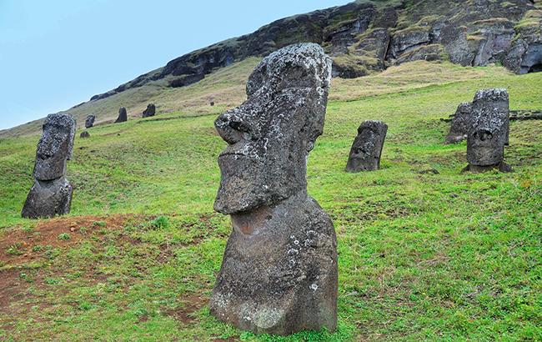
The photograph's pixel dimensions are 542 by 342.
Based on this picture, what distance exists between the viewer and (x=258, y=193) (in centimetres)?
627

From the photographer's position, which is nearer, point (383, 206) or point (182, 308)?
point (182, 308)

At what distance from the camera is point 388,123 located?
105 ft

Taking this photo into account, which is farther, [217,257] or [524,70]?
[524,70]

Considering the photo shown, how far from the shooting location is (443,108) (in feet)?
112

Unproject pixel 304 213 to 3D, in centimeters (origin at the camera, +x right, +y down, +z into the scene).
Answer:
(48, 61, 643)

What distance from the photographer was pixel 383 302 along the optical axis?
7.41 meters

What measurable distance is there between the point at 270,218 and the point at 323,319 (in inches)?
61.0

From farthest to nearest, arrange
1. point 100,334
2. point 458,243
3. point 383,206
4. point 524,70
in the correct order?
point 524,70 → point 383,206 → point 458,243 → point 100,334

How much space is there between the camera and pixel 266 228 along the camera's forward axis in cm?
638

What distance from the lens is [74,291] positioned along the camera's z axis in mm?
7730

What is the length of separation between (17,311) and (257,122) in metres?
4.58

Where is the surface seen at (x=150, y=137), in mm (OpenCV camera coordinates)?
(-8334, -2336, 31516)

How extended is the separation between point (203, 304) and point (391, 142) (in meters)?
22.1

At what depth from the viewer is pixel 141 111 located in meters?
72.8

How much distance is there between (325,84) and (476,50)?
77.0m

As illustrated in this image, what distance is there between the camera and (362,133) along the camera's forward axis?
20.9 meters

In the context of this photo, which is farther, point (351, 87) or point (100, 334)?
point (351, 87)

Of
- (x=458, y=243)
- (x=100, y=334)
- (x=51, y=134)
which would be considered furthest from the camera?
(x=51, y=134)

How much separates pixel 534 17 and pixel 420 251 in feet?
283

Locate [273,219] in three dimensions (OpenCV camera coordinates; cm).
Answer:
(4, 68, 639)

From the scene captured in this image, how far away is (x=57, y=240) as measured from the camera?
405 inches

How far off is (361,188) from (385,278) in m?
7.61
